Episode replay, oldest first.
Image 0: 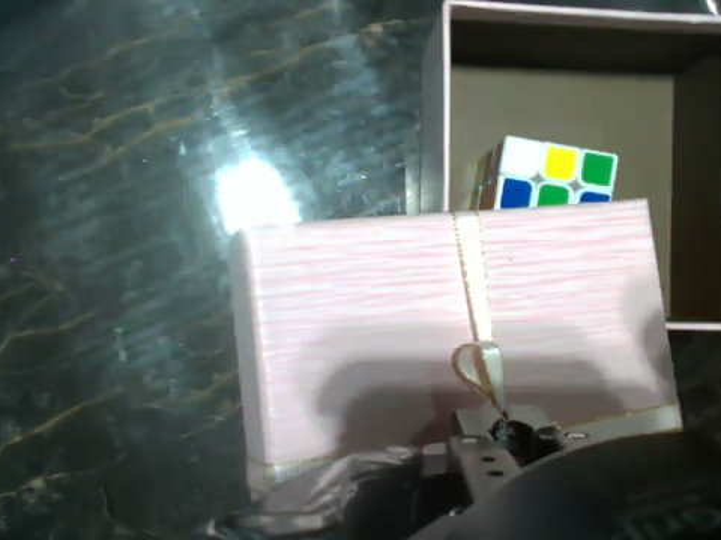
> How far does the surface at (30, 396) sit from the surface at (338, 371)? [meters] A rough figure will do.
0.25 m
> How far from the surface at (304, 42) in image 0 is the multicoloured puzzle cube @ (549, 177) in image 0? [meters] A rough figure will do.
0.15 m
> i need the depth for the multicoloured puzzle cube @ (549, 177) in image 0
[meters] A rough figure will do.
0.31 m
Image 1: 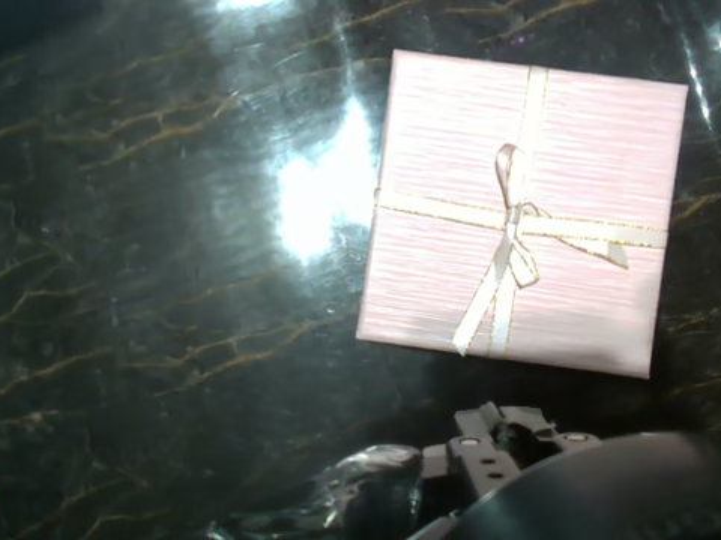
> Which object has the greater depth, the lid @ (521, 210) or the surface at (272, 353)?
the surface at (272, 353)
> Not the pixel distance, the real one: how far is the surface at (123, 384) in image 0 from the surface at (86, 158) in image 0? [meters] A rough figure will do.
0.12 m
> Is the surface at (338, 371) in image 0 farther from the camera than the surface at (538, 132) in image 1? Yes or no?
no
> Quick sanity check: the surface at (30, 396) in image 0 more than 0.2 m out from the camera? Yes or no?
yes
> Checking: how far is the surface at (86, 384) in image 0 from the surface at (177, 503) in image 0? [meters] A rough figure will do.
0.08 m
